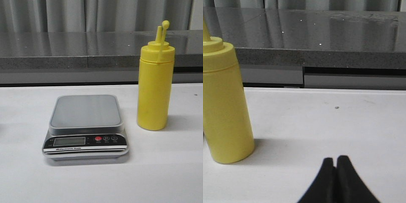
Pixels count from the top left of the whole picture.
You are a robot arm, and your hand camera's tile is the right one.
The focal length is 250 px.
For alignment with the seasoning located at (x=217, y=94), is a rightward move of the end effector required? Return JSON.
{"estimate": false}

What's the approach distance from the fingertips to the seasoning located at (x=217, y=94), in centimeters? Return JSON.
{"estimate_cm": 19.2}

